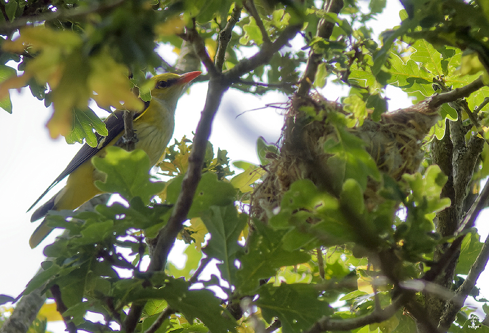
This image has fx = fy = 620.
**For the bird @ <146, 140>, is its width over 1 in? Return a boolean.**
true

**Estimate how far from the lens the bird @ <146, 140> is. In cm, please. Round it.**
Maybe 65 cm.

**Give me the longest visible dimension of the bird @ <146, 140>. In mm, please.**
It measures roughly 254 mm.

